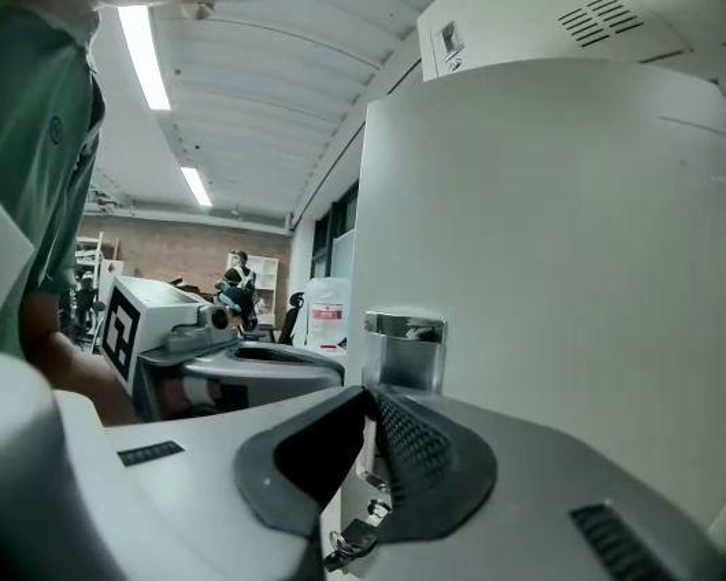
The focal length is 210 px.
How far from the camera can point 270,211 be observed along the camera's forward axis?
13.088 feet

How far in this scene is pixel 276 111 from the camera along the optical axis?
4.899ft

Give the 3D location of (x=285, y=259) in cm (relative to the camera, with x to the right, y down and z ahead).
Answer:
(-167.4, -65.8, 430.2)

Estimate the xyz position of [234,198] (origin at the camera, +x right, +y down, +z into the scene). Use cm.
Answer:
(-238.6, -169.0, 330.8)

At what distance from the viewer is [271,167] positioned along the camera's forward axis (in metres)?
2.471

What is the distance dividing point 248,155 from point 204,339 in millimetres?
2952

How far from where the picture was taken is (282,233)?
13.839ft

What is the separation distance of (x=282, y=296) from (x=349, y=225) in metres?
2.413

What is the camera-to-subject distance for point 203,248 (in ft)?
11.920

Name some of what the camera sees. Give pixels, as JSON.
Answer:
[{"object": "metal latch plate", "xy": [404, 350]}]

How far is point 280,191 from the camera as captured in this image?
3.149m

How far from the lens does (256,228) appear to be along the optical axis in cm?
394.0

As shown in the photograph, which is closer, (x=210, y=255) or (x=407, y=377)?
(x=407, y=377)

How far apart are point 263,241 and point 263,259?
39.3 centimetres

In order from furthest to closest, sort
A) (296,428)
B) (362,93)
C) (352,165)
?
(352,165), (362,93), (296,428)

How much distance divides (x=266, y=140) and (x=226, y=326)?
2.619m

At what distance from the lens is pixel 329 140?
1.945 metres

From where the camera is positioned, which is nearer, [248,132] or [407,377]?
[407,377]
